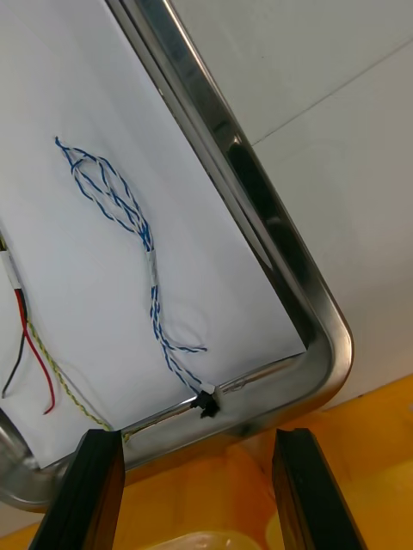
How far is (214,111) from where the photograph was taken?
0.14 metres

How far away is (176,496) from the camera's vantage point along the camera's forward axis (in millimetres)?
210

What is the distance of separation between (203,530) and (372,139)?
213 millimetres

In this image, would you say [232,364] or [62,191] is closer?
[62,191]

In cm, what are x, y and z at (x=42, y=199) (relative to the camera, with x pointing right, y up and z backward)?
(-8.8, 4.2, -19.0)

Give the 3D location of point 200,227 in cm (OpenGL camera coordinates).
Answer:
(0.1, 2.6, -18.6)

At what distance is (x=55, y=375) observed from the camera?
0.23 m

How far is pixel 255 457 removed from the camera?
23.3cm

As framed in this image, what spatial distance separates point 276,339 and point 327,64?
145 mm

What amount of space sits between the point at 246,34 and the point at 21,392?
0.839ft

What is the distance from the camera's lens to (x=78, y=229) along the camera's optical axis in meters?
0.19

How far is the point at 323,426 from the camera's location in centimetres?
20.5

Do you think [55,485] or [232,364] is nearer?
[232,364]

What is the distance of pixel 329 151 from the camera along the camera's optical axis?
17.0 cm

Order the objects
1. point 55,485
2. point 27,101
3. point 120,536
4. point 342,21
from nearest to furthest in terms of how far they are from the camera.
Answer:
point 342,21, point 27,101, point 120,536, point 55,485

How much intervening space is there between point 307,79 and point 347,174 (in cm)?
5.0

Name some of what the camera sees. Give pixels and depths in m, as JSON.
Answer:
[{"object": "yellow bin", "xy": [361, 429], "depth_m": 0.187}, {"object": "metal tray", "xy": [288, 250], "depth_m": 0.156}]

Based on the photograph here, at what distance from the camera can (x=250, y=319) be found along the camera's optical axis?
20.0cm
